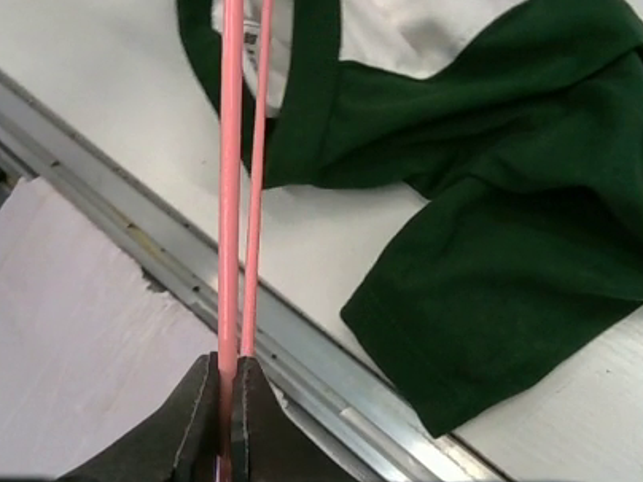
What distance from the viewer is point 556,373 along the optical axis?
0.986ft

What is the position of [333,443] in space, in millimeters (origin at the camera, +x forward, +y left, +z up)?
(330, -6, -109)

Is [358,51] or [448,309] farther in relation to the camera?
[358,51]

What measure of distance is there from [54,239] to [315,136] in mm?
231

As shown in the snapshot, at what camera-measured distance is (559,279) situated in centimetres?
28.3

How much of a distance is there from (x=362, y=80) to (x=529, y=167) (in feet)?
0.316

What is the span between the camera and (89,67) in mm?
474

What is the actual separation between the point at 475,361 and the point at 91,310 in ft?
0.839

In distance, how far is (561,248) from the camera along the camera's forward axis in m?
0.286

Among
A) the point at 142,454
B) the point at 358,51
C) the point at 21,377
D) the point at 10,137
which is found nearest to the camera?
the point at 142,454

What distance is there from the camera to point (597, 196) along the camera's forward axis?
0.284 meters

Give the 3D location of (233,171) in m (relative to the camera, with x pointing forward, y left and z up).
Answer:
(0.133, 0.019, 0.015)

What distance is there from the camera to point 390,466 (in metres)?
0.317

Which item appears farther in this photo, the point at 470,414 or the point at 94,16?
the point at 94,16

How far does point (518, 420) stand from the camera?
0.984 feet

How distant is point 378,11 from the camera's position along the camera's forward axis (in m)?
0.336

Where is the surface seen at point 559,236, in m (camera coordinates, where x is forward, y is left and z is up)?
(0.287, -0.104, 0.001)

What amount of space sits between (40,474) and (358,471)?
22.4cm

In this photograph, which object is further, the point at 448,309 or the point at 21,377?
the point at 21,377

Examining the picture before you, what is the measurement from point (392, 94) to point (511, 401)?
0.526ft

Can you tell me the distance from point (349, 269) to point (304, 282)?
2.7cm

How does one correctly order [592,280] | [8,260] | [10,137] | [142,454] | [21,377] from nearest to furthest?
[142,454] < [592,280] < [21,377] < [8,260] < [10,137]

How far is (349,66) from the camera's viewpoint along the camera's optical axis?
331 mm
